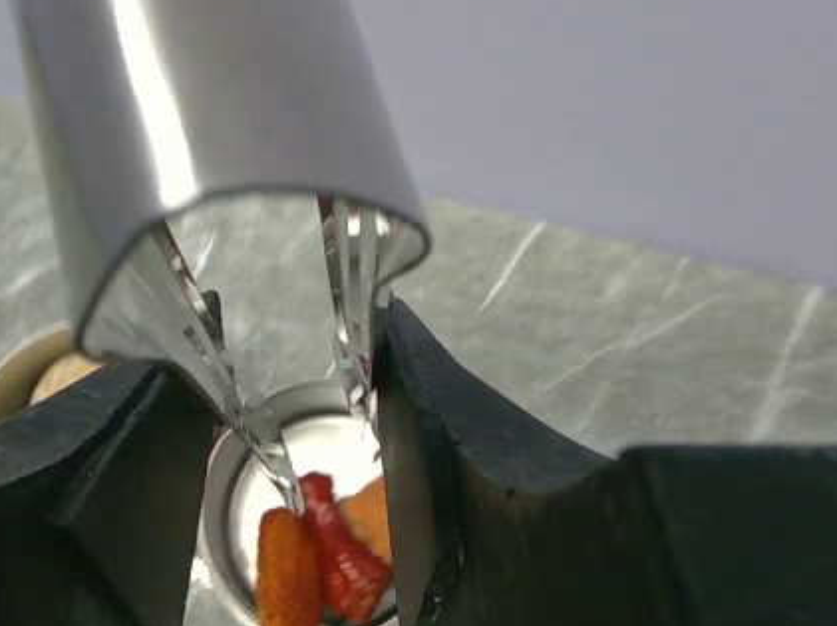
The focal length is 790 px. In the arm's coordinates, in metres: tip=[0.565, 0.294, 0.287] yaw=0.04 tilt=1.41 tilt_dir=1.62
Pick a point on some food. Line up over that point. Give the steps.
Food: pixel (289, 571)
Where the gripper would land: (356, 513)
Gap right in the image ~ -0.028 m
Gap up in the image ~ -0.022 m
Image right, in the arm's axes = (cos(yaw), sin(yaw)) = (cos(0.04), sin(0.04)) = (0.999, 0.040)
Image up, in the arm's axes = (-sin(yaw), cos(yaw)) = (-0.040, 0.999)
Move = gap right * image right + gap up * image up = -0.028 * (0.999, 0.040) + (-0.022) * (-0.040, 0.999) = (-0.027, -0.023) m
Goal = tip + move = (0.565, 0.294) + (-0.027, -0.023) = (0.538, 0.271) m
Length of the move = sqrt((-0.027)**2 + (-0.023)**2) = 0.035 m
Lined up before the move (within 0.02 m)? 0.035 >= 0.02, so no
